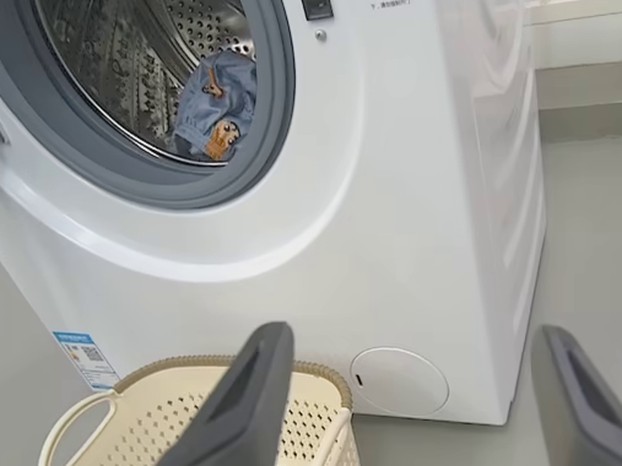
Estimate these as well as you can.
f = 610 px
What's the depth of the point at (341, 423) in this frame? 0.510 meters
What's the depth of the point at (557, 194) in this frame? 1.024 meters
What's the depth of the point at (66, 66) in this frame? 0.656 meters
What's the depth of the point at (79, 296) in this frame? 0.746 meters
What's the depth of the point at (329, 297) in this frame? 0.588 meters
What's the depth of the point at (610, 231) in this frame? 0.886 meters
